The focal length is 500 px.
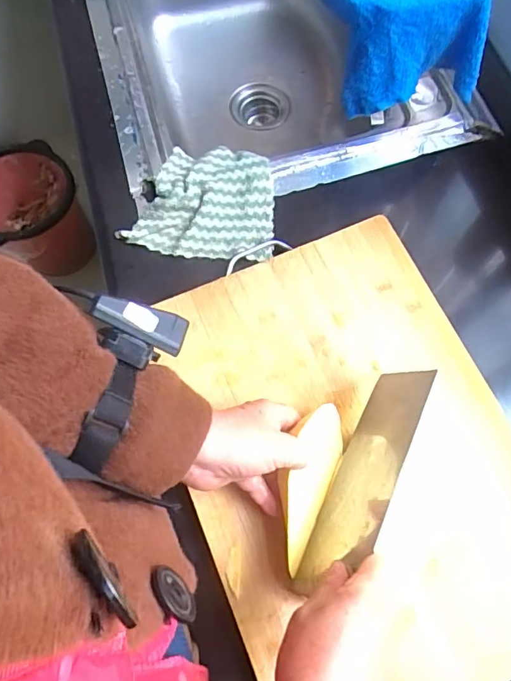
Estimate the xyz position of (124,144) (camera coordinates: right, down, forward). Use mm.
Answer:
(-168, -253, 638)

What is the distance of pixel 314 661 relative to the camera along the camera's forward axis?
11.94 inches

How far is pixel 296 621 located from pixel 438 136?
576 mm

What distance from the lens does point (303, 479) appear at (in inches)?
16.98

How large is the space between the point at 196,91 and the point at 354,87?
2.007ft

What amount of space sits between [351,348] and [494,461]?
6.96 inches

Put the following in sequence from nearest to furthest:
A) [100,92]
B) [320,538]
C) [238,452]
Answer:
[238,452] → [320,538] → [100,92]

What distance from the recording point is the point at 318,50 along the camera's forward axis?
883 millimetres

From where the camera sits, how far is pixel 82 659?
0.614ft

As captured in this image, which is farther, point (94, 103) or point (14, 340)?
point (94, 103)

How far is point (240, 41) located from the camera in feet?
3.05

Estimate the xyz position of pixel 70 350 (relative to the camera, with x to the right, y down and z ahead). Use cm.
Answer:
(-11.4, 0.6, 31.3)

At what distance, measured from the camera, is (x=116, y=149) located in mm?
647

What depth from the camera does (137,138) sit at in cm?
62.9

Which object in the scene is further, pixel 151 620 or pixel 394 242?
pixel 394 242

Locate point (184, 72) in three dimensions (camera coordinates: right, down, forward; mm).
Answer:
(-148, -560, 1017)

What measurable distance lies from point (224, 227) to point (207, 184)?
58 millimetres

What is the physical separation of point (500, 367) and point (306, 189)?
0.63 meters

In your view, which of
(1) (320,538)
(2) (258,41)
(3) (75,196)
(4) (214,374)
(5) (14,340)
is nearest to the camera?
(5) (14,340)

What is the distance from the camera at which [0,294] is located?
30.0cm

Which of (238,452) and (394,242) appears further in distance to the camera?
(394,242)

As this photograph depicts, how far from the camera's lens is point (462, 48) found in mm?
525

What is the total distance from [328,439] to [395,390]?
0.249 feet
